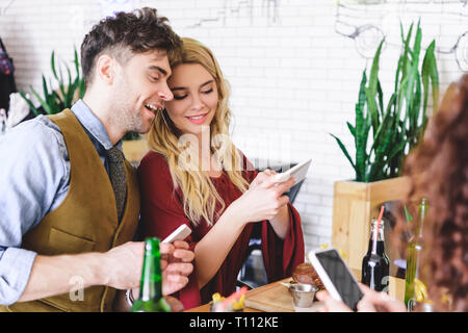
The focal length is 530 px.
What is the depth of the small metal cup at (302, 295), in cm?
139.5
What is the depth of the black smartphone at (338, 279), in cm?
121.3
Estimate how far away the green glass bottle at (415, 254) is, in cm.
141.6
